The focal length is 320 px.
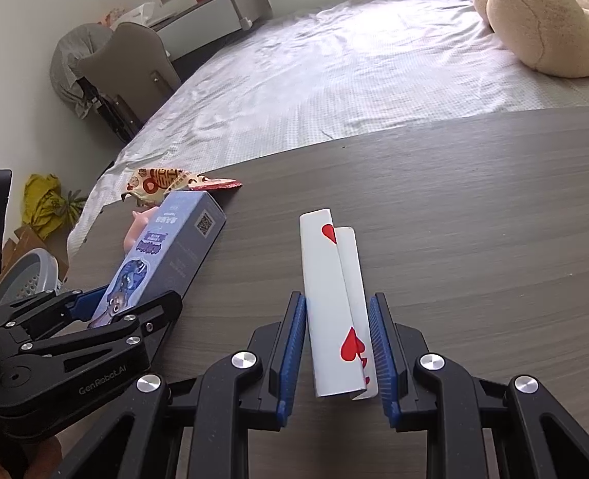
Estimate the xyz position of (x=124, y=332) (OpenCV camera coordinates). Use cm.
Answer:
(-8.6, 4.7, 13.7)

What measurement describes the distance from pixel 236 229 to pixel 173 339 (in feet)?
0.289

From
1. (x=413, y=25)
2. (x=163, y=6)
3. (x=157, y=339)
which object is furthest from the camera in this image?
(x=163, y=6)

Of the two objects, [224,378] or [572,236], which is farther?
[572,236]

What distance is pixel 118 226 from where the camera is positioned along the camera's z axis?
31.0 centimetres

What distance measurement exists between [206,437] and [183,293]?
0.159 meters

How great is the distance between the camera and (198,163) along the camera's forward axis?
0.528 meters

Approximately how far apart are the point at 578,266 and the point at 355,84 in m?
0.497

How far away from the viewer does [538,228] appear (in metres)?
0.129

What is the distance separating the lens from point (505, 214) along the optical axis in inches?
5.65

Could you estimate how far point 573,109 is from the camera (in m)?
0.163

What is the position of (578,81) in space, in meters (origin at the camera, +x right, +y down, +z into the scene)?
(0.459, -0.259, 0.308)

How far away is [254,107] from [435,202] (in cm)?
52.1

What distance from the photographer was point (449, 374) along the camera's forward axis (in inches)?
2.69

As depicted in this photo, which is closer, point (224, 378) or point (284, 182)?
point (224, 378)

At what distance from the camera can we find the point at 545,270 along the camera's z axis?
11.6cm

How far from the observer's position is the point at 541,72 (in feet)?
1.136

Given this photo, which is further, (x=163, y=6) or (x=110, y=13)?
(x=163, y=6)

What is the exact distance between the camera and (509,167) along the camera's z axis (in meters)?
0.160

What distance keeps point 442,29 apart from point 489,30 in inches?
4.93

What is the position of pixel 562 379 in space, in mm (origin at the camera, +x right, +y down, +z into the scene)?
(106, 60, 84)

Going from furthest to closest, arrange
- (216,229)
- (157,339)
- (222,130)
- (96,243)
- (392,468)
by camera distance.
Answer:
(222,130) → (96,243) → (216,229) → (157,339) → (392,468)

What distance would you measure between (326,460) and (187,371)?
0.307 ft
